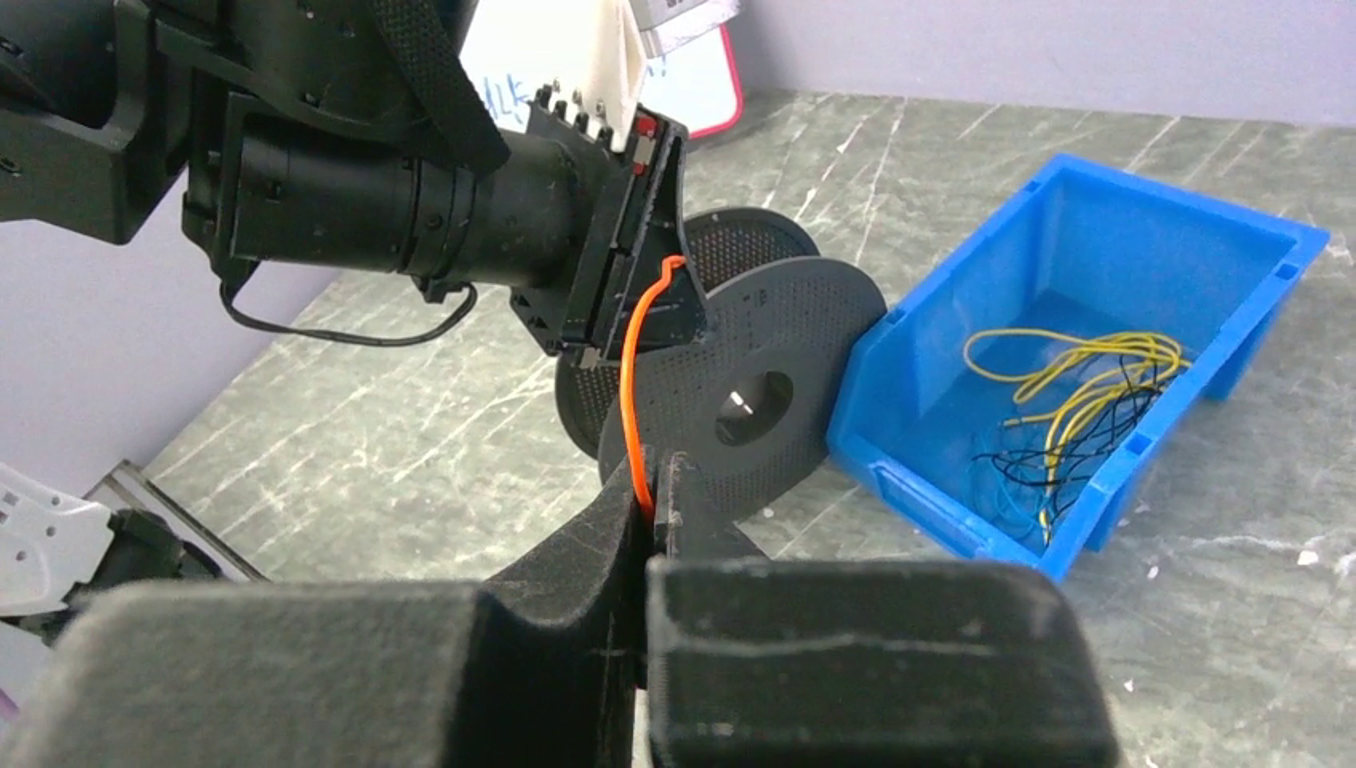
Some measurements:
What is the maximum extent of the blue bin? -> 25.3 cm
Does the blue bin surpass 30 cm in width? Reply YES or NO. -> NO
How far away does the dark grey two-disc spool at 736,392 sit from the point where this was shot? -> 41.4 cm
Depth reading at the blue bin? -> 46.3 cm
